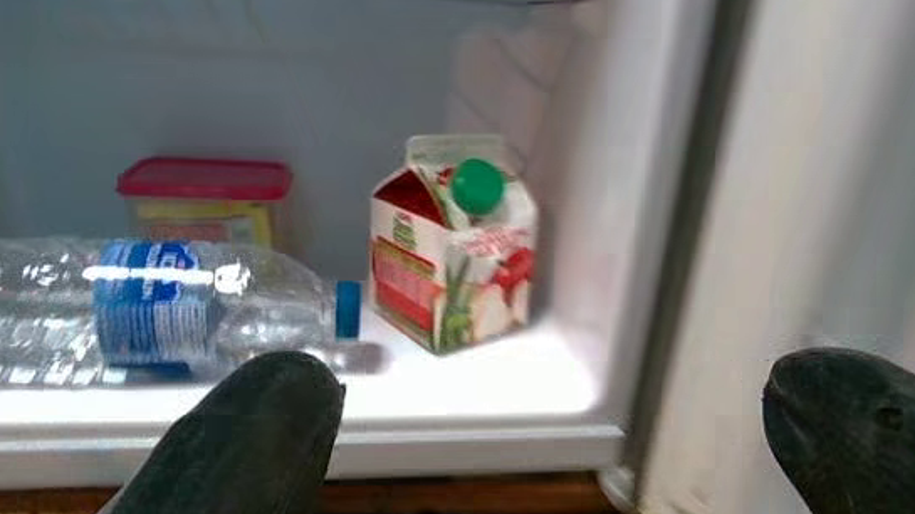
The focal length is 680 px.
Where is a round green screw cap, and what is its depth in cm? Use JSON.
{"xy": [475, 178], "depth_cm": 34.8}
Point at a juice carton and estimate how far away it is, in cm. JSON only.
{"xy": [454, 220], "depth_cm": 34.1}
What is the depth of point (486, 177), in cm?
35.0
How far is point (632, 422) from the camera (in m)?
0.32
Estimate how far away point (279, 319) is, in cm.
31.9
